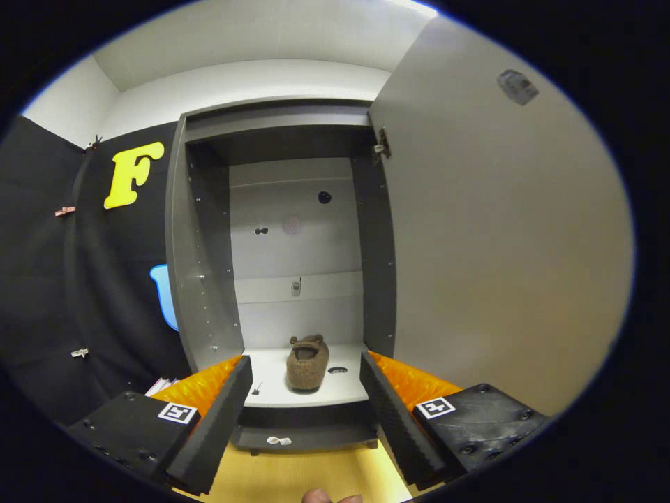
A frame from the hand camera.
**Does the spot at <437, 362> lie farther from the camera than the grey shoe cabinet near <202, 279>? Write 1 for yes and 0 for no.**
0

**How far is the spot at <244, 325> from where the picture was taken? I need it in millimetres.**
Roughly 560 millimetres.

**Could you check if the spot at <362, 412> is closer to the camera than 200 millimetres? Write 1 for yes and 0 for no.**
0

